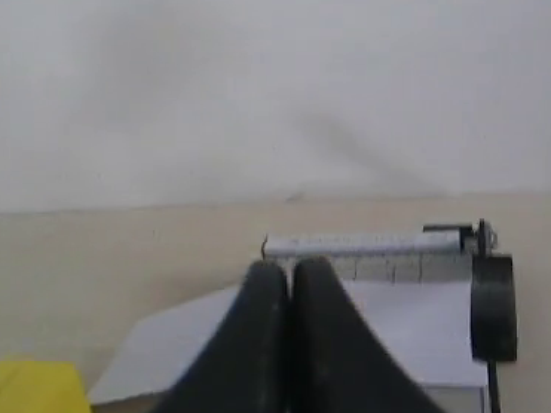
Q1. I need to know: is the spot at <190, 329> nearer the camera than the spot at <279, 97> is? Yes or no?
A1. yes

Q2. Verify: the spot at <34, 354> has smaller depth from the camera than the spot at <331, 202>. Yes or no?
A2. yes

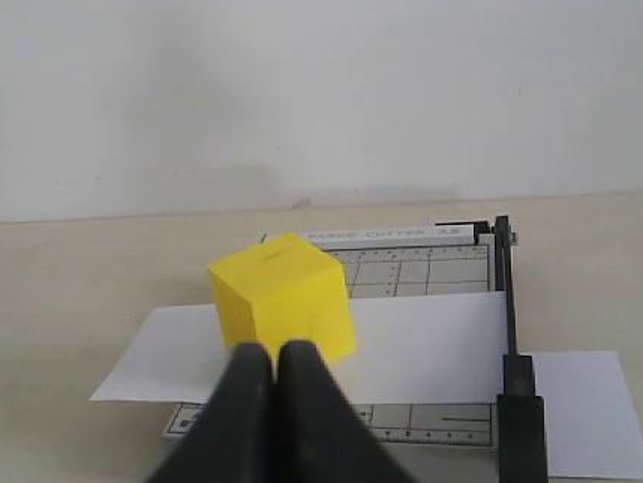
Q3. I need to know: is the white paper located at <430, 348> nearer the camera than the black cutter blade located at <516, 438> is? Yes or no?
A3. no

Q4. Verify: the yellow cube located at <281, 297> has smaller depth from the camera than the spot at <258, 425>. Yes or no?
A4. no

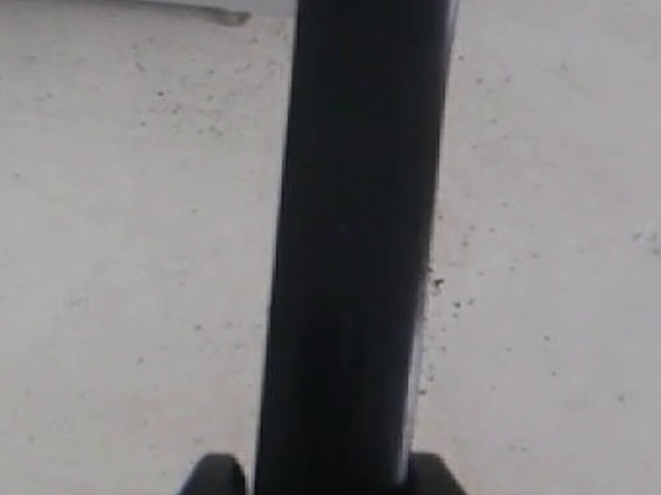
Q5. I need to know: is the spot at <537, 179> nearer the camera than the blade located at <354, 231> is? Yes or no?
A5. no

Q6. Verify: the spot at <341, 41> has smaller depth from the camera than the spot at <76, 332>. Yes or no?
A6. yes

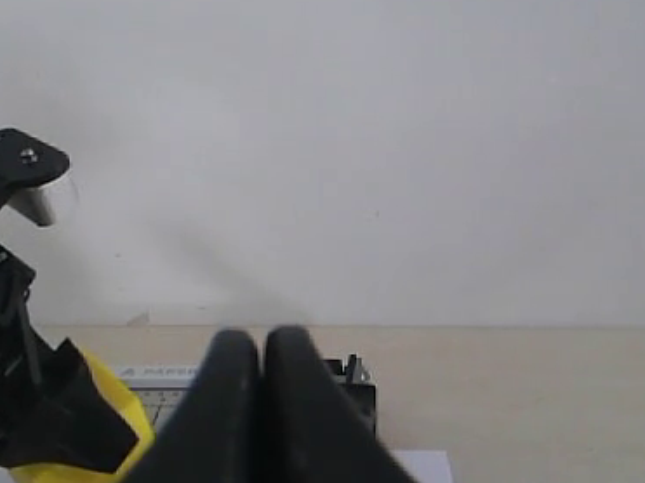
Q7. I need to know: is the spot at <188, 235> nearer the camera than the spot at <438, 421> is? Yes or no?
A7. no

